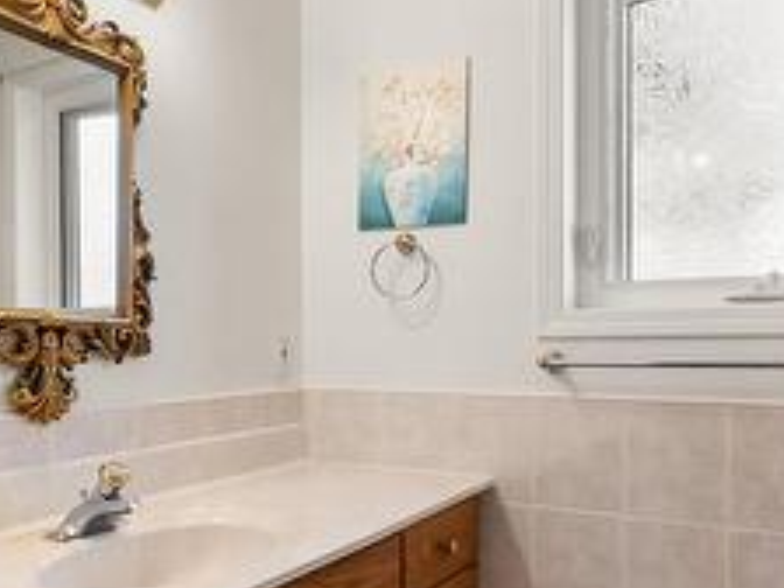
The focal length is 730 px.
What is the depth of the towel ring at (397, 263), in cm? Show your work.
Edges: (401, 231), (401, 304)
True span ≈ 18.1 cm
Span in the image = 304 - 231 = 73 px
Distance = focal length × true span / span in the image = 730 × 18.1 / 73 = 181.0 cm
